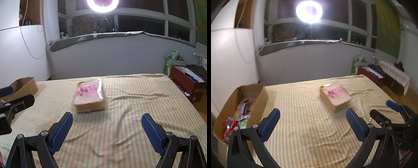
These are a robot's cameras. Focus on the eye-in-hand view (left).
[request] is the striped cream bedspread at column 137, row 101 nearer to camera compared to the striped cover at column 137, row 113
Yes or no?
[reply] no
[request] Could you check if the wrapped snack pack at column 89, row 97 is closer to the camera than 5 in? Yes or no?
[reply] no
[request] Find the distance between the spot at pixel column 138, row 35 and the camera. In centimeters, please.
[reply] 66.2 cm
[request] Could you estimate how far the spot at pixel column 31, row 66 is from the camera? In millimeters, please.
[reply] 568 mm
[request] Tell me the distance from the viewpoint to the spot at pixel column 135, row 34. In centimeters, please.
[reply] 66.0 cm
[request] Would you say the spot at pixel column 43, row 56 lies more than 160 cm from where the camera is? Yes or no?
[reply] no
